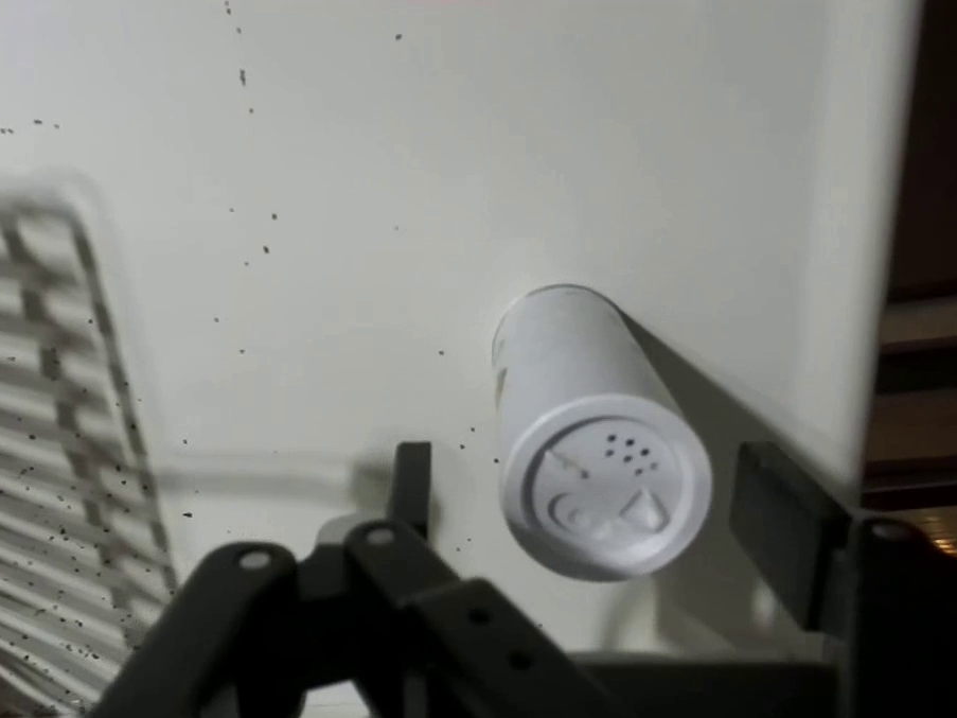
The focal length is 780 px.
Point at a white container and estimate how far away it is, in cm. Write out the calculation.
Location: (607, 480)
Opposite edges: (500, 491), (665, 385)
Apparent size = √((665 − 500)² + (491 − 385)²) = 196 px
Physical size ≈ 3.9 cm
Depth = focal length × physical size / apparent size = 780 × 3.9 / 196 = 15.5 cm
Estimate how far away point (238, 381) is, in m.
0.246
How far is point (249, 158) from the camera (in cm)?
22.1
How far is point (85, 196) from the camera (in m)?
0.227
